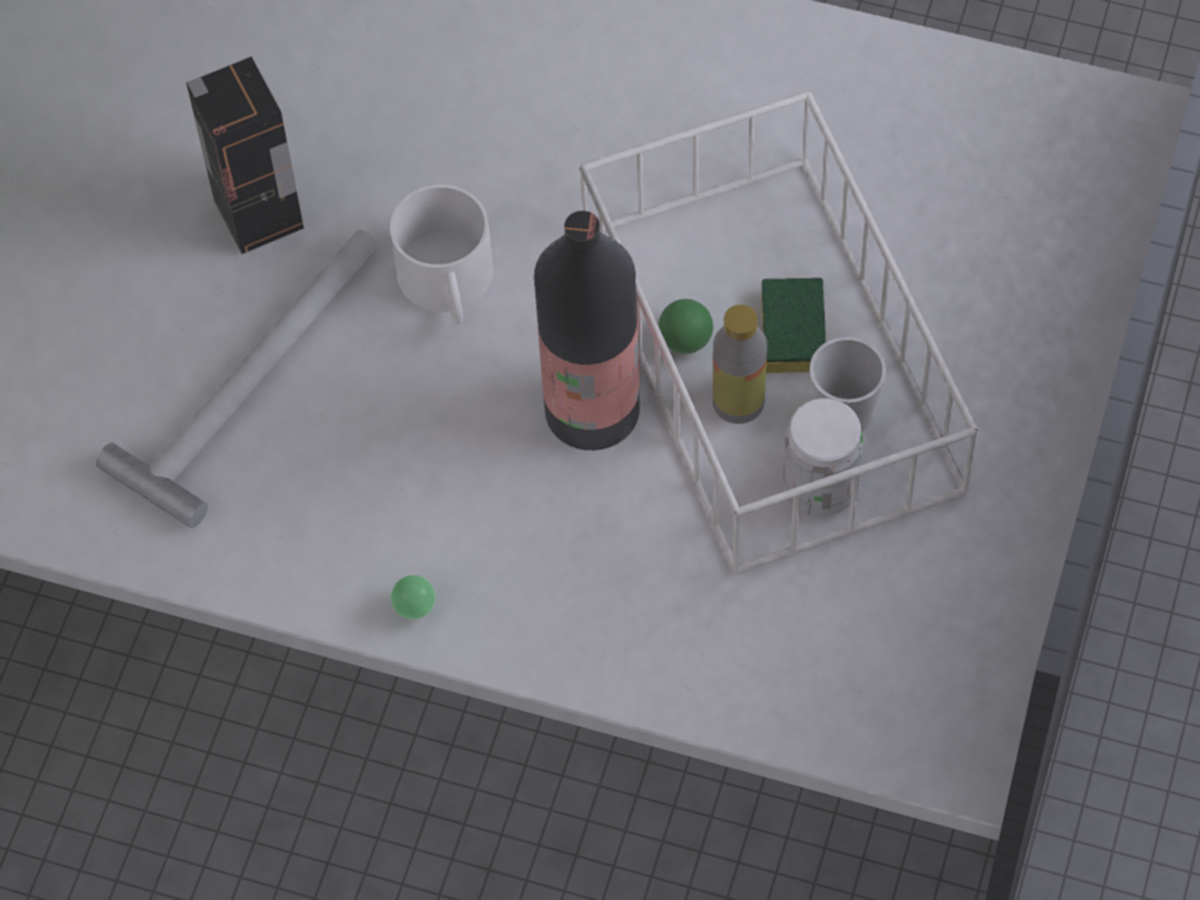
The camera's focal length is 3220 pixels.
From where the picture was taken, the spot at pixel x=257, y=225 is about three hundred three centimetres away.
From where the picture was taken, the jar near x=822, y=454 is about two hundred eighty-two centimetres away.
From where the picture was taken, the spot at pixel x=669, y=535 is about two hundred ninety centimetres away.
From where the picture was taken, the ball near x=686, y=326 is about two hundred ninety-five centimetres away.
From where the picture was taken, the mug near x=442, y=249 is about three hundred five centimetres away.
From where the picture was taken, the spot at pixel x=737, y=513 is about two hundred seventy-eight centimetres away.
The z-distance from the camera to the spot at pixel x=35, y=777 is three hundred sixty-seven centimetres.
